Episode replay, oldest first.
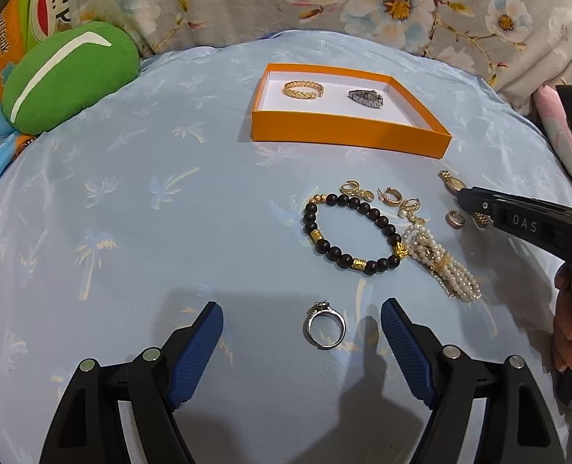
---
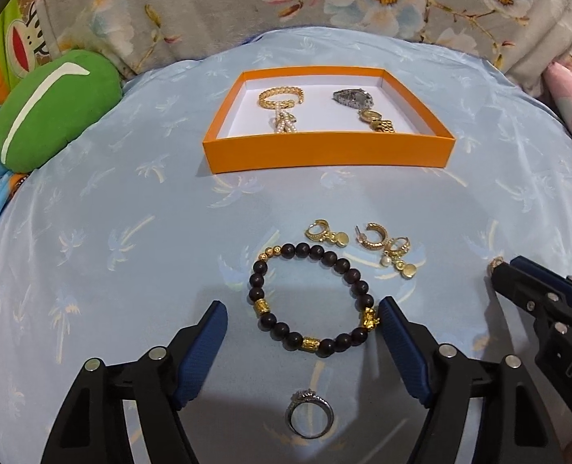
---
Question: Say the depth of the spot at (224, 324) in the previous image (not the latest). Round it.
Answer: 12 cm

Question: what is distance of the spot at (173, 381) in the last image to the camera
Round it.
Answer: 6 cm

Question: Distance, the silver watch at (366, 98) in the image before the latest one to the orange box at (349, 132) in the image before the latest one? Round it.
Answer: 14 cm

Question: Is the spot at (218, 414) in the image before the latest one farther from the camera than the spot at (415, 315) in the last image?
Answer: No

